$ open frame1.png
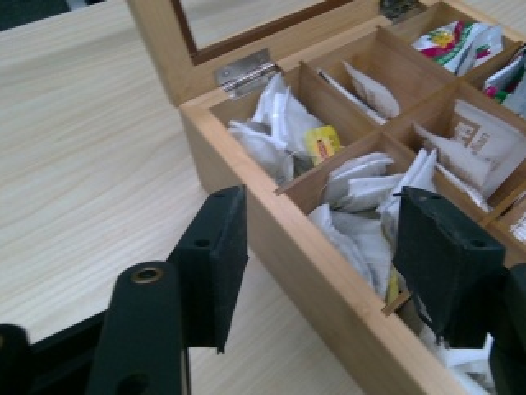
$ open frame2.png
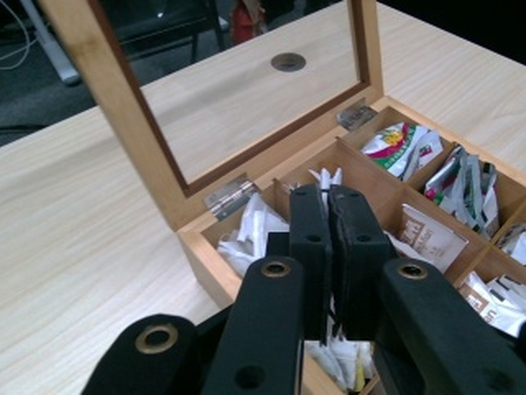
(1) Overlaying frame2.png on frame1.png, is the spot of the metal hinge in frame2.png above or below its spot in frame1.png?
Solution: below
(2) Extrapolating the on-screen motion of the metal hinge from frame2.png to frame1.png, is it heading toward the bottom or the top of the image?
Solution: the top
